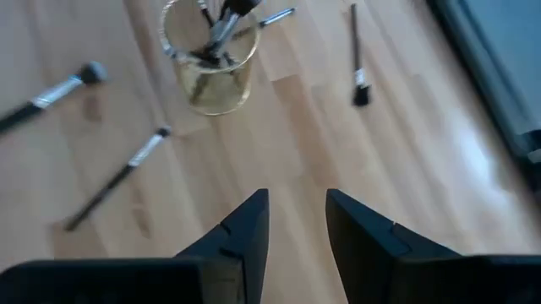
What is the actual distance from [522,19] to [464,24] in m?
0.119

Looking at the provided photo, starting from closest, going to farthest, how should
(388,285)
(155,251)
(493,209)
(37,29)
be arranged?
(388,285) → (155,251) → (37,29) → (493,209)

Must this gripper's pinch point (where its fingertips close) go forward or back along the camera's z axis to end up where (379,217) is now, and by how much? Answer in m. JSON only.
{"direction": "back", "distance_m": 0.029}

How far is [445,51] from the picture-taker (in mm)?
400

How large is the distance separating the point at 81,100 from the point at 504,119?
53.1 cm

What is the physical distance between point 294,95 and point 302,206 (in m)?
0.134

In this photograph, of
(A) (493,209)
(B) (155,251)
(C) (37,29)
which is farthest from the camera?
(A) (493,209)

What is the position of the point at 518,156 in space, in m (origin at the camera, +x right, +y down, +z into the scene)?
(0.332, 0.004, 0.371)

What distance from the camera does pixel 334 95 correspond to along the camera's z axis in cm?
34.9

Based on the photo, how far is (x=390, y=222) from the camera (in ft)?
0.254

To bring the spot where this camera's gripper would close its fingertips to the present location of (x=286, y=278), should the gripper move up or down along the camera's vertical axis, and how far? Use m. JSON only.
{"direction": "down", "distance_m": 0.115}

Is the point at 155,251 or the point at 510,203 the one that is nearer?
the point at 155,251

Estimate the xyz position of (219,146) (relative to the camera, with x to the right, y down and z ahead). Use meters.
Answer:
(-0.062, -0.008, 0.307)

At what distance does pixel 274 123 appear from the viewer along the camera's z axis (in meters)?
0.325

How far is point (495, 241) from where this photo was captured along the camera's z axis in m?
0.351

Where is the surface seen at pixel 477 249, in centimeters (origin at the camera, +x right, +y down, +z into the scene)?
(25.5, 12.1, 34.4)

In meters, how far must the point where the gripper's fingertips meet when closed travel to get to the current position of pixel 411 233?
0.046

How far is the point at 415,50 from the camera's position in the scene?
390mm

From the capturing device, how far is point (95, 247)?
0.264m

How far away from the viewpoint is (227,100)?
0.293 m

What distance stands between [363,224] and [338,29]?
356 mm

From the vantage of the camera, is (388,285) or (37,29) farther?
(37,29)

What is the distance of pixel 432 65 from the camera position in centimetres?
39.0

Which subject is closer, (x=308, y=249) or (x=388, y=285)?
(x=388, y=285)

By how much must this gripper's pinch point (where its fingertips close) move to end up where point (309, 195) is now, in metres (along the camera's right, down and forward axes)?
(0.029, 0.030, 0.207)

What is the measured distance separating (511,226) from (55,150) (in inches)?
21.69

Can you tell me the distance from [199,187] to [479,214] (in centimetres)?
35.6
